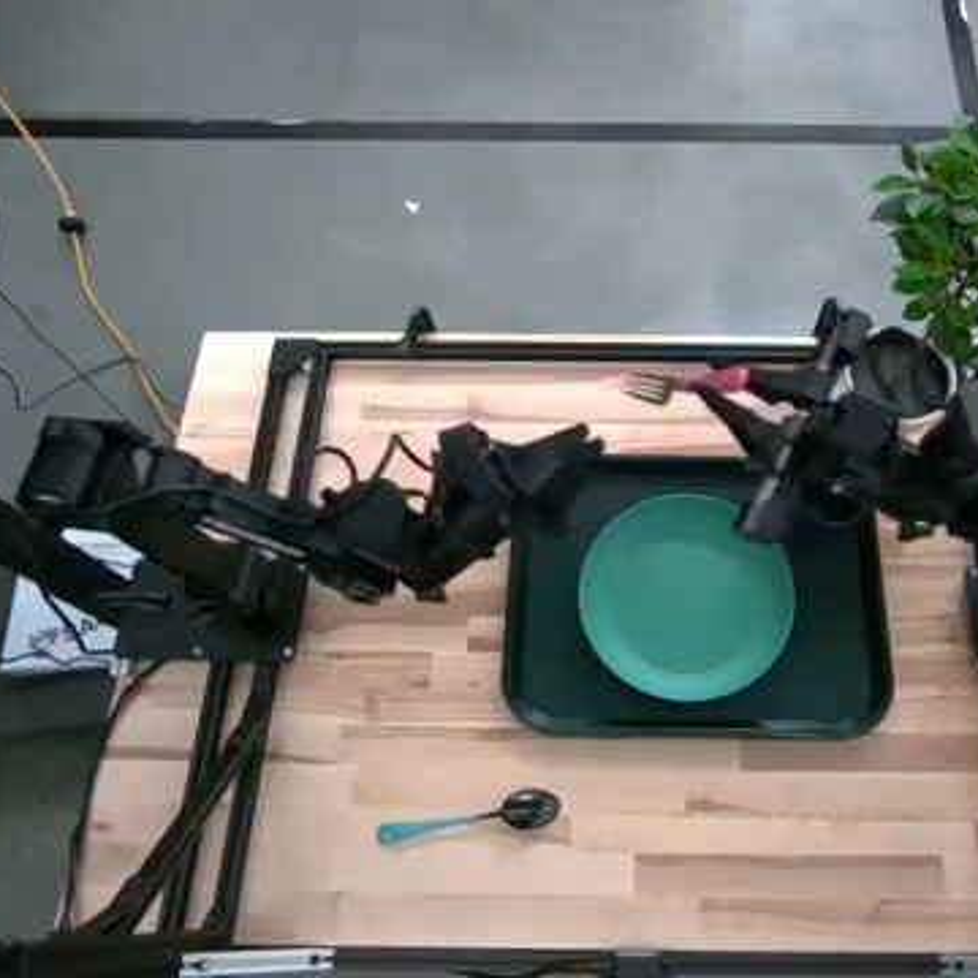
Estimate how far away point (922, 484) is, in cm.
61.8
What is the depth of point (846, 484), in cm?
56.1
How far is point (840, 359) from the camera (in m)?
0.636
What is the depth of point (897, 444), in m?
0.616
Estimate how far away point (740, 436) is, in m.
0.641
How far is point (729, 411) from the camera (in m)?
0.615
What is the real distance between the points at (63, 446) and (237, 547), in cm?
25.0
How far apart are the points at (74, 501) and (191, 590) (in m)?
0.235
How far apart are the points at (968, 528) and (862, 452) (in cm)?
16.2
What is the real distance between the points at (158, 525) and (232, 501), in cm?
12.5
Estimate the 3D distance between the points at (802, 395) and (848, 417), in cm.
5.3
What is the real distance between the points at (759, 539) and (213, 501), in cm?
43.8
